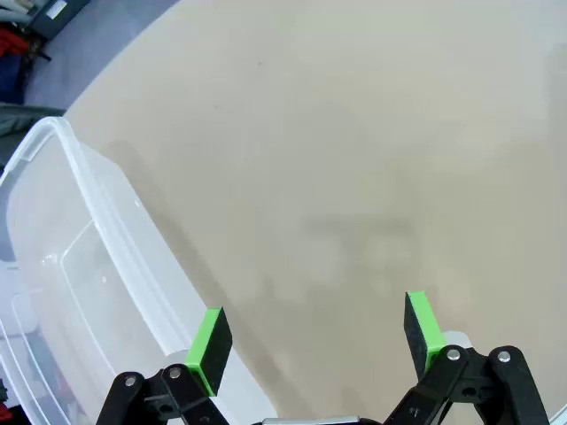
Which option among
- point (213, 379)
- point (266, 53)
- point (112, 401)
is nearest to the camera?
point (112, 401)

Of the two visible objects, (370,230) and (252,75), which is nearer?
(370,230)

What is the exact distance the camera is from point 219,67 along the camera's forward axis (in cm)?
29.0

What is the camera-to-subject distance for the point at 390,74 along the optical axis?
0.823 ft

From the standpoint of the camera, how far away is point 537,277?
0.20m

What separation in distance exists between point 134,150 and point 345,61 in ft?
0.74

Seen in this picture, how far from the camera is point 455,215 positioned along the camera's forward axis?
22.7cm

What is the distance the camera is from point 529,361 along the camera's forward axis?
19.6cm

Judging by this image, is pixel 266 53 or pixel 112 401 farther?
pixel 266 53

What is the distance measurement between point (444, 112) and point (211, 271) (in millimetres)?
240

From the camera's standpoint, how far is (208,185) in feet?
0.91

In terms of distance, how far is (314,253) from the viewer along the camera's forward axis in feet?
0.82

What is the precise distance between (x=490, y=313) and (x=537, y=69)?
0.24m

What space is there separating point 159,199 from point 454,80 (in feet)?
0.95

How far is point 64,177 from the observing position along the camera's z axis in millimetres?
324

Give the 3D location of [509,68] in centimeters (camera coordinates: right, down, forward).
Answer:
(21.1, -13.9, 22.4)

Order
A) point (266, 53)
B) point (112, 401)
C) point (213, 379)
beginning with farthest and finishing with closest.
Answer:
point (266, 53)
point (213, 379)
point (112, 401)

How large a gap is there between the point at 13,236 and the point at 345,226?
449 millimetres

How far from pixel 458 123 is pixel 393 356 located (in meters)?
0.20

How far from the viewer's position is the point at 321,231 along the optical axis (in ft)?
0.82

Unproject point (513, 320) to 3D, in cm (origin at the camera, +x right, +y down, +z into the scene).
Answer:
(18.7, 8.4, 20.5)

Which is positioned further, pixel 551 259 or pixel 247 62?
pixel 247 62

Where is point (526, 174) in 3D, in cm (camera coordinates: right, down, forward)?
(20.5, -3.6, 21.5)
